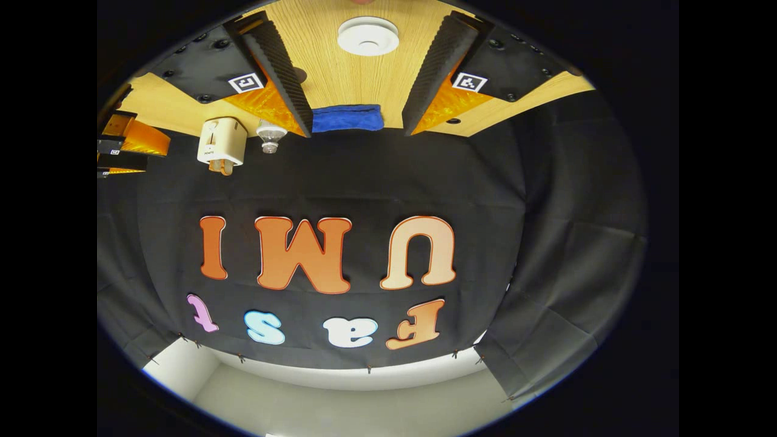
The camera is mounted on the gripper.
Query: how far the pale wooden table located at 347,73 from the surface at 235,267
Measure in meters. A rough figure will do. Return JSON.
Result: {"answer_m": 0.79}
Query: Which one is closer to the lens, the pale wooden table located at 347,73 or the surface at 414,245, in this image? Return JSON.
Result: {"answer": "pale wooden table located at 347,73"}
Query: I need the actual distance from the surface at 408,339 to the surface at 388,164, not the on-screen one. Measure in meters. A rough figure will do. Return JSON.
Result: {"answer_m": 0.88}
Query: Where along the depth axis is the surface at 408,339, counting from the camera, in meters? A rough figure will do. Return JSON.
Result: {"answer_m": 0.75}
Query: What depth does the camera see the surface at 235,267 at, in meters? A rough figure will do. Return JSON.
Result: {"answer_m": 0.54}
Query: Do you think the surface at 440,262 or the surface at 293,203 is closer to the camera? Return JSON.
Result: {"answer": "surface at 293,203"}
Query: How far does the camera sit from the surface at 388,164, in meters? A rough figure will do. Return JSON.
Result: {"answer_m": 0.67}
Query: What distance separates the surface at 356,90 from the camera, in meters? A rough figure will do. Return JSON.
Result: {"answer_m": 0.39}
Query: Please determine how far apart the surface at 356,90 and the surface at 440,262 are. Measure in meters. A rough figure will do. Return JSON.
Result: {"answer_m": 0.71}
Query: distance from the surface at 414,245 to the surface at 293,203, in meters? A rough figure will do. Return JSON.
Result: {"answer_m": 0.46}
